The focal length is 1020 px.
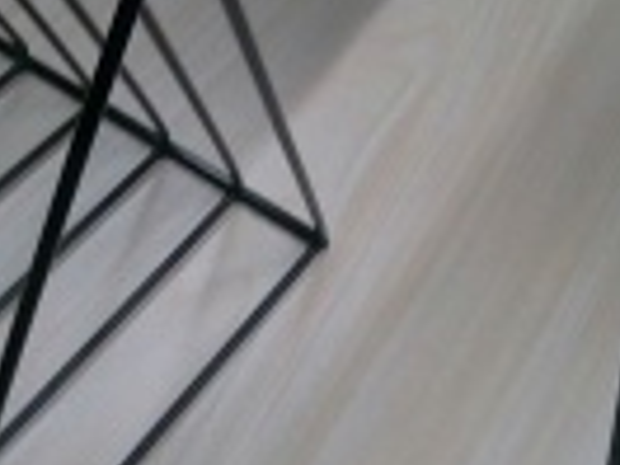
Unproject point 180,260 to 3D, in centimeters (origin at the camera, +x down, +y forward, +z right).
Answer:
(0.9, 32.5, -4.2)

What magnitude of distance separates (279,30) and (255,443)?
173mm

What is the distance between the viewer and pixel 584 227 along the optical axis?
1.181 feet

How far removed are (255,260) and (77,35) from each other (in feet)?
0.390

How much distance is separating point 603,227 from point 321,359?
11.6cm

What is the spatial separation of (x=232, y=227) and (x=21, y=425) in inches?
3.81

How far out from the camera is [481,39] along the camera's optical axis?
16.13 inches

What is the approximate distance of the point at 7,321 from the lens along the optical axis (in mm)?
302

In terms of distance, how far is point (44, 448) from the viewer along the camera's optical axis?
0.279m

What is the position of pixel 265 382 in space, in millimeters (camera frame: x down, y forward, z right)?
(45, 303, -14)

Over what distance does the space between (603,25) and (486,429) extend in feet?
0.638

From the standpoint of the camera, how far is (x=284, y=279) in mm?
324

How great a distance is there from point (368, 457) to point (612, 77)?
194mm

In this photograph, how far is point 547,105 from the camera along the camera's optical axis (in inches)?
15.47

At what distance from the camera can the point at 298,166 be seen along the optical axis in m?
0.324

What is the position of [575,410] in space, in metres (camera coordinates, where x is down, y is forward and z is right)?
(0.055, 0.316, 0.079)

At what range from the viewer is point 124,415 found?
0.950ft

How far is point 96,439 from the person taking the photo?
283mm

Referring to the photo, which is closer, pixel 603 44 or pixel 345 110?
pixel 345 110
